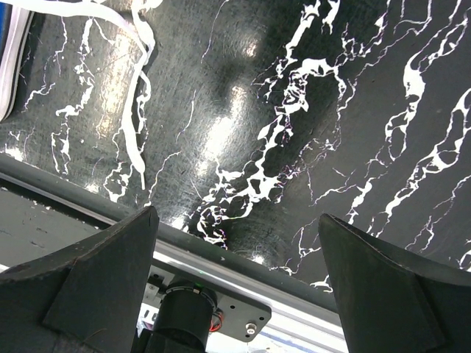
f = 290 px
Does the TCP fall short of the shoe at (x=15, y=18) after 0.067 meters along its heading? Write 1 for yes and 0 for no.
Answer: 1
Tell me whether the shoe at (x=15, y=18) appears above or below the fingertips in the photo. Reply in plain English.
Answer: In the photo, the shoe at (x=15, y=18) is above the fingertips.
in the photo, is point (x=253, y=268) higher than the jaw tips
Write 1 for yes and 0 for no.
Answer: 0.
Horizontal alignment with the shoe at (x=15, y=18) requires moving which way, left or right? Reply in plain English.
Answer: Left.
